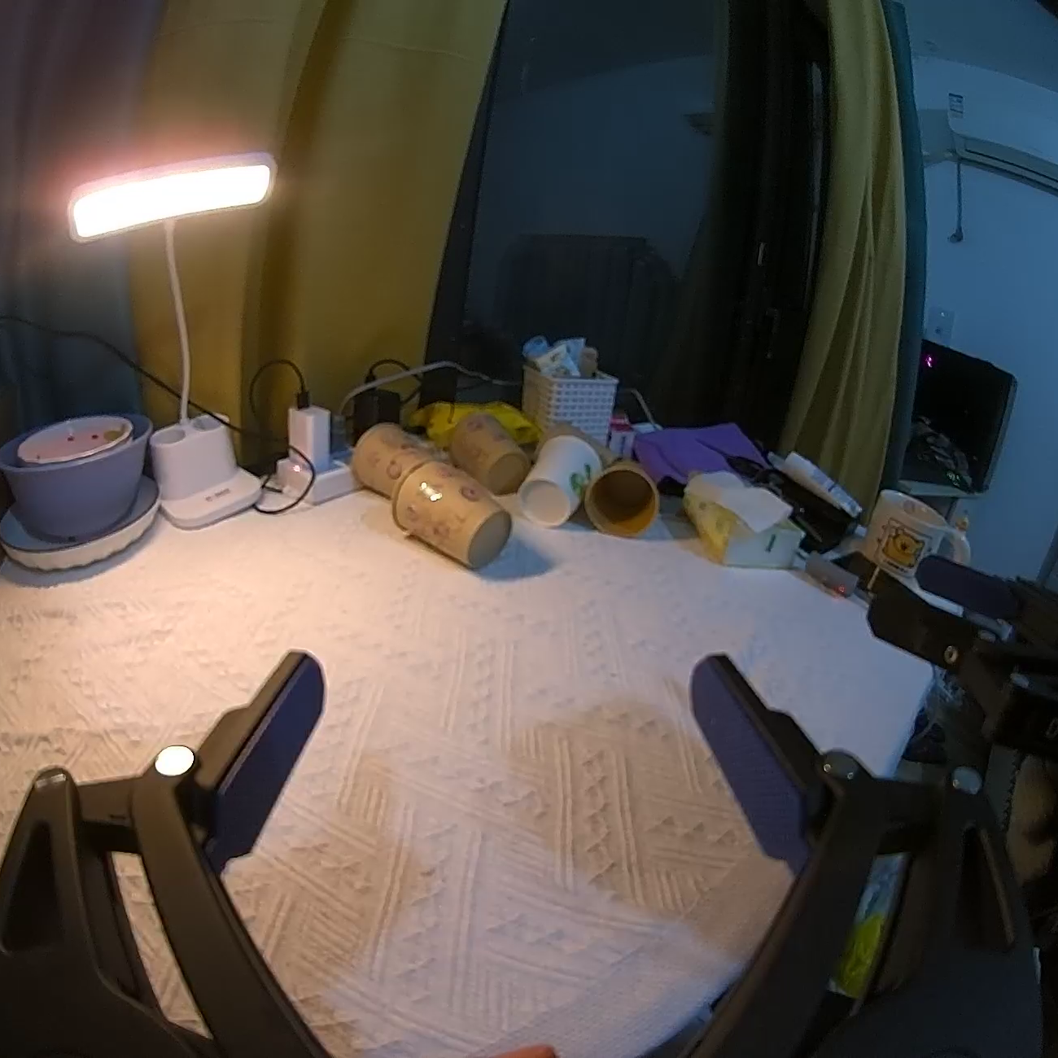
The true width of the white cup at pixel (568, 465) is 55 mm.
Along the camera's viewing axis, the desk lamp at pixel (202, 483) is 428 mm out.
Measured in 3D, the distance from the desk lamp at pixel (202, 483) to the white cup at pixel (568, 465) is 365 mm.
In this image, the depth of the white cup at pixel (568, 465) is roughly 481 mm.
